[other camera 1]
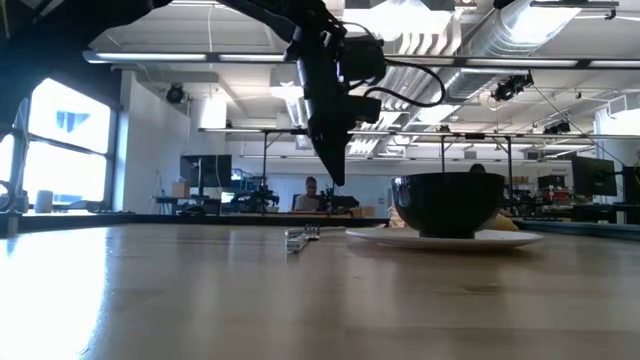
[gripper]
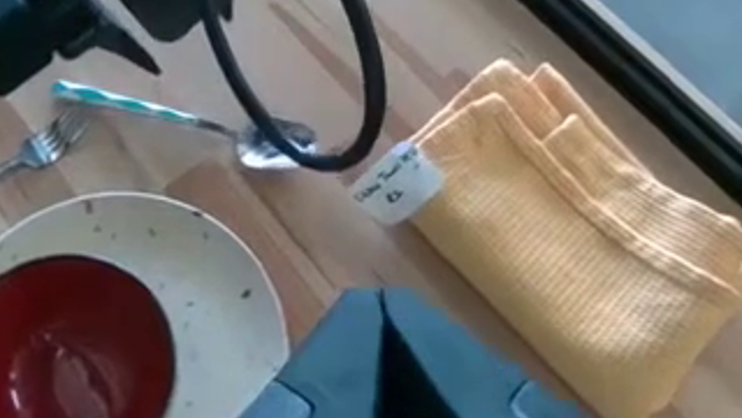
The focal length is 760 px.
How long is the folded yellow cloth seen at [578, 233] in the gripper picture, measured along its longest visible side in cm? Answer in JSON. {"answer_cm": 19.2}
